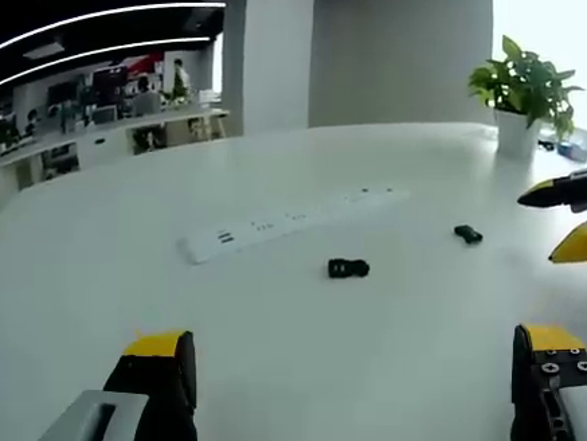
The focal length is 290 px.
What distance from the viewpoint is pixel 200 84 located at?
16.400ft

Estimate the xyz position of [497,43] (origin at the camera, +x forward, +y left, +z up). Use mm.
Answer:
(1437, -1496, 1354)

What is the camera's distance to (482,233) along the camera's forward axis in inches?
10.29

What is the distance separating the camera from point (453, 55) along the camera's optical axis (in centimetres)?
174.6

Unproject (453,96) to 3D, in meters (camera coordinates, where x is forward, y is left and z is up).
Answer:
(1.871, -1.257, 1.004)

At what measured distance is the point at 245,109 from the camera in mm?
2096

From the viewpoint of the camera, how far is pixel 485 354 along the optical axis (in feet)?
0.43

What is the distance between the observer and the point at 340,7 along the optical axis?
241.5 centimetres

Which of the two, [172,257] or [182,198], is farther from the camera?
[182,198]

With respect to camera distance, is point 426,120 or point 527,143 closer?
point 527,143

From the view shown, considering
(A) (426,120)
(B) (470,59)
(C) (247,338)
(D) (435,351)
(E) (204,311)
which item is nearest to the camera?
(D) (435,351)

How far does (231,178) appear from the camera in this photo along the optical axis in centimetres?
45.2

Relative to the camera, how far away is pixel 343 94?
9.077ft

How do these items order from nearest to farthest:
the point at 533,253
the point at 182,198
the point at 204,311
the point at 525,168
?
1. the point at 204,311
2. the point at 533,253
3. the point at 182,198
4. the point at 525,168

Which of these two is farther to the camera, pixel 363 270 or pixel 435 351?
pixel 363 270

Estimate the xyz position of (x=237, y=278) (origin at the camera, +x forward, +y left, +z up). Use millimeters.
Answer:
(223, 46, -47)

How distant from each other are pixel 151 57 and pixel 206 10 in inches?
61.33

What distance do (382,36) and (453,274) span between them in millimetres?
2731

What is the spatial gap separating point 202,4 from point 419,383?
467.8cm

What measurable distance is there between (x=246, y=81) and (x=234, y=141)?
1.55 metres

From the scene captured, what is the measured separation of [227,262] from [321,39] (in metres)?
3.27

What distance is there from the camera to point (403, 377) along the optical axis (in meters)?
0.13

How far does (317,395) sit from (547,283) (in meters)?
0.22
